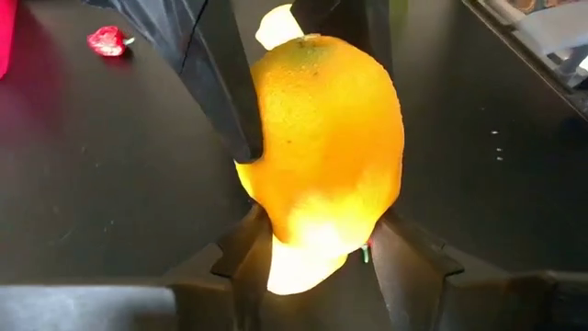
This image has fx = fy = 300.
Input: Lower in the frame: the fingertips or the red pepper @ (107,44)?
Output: The fingertips
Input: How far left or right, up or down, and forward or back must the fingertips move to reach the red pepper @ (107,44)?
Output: Left by 22.3 cm, up by 7.3 cm, forward by 26.1 cm
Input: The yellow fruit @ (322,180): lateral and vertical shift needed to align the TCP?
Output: Left by 0.2 cm, up by 2.2 cm
